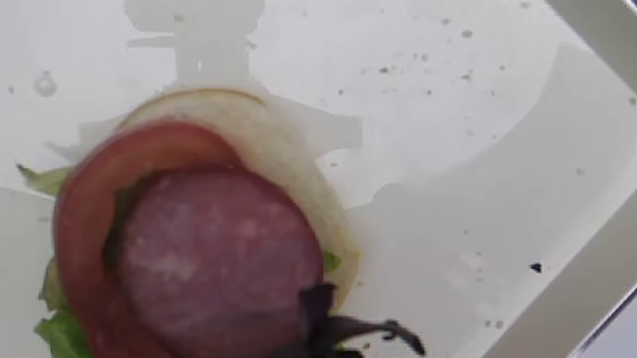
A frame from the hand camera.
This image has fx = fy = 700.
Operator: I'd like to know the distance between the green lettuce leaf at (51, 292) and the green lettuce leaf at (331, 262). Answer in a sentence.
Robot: A string stretched from the green lettuce leaf at (51, 292) to the green lettuce leaf at (331, 262) would measure 8.0 cm.
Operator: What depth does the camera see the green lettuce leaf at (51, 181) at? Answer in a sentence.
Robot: The depth at the green lettuce leaf at (51, 181) is 19.5 cm.
